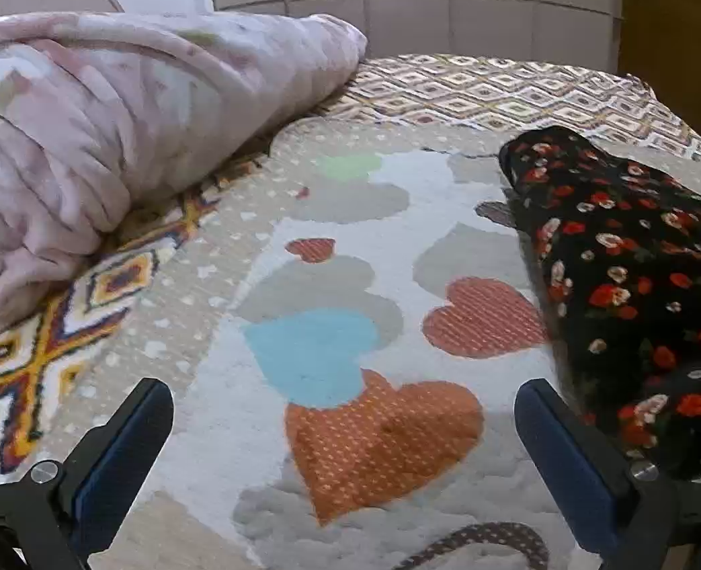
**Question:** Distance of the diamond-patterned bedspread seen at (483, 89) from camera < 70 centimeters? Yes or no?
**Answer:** no

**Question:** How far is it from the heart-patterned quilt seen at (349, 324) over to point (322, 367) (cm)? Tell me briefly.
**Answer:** Straight line: 4.3 centimeters.

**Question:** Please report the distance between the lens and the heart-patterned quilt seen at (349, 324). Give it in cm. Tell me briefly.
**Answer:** It's about 30.0 centimeters away.

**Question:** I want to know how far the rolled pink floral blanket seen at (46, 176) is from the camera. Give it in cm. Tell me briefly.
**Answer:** It's roughly 30.6 centimeters from the lens.

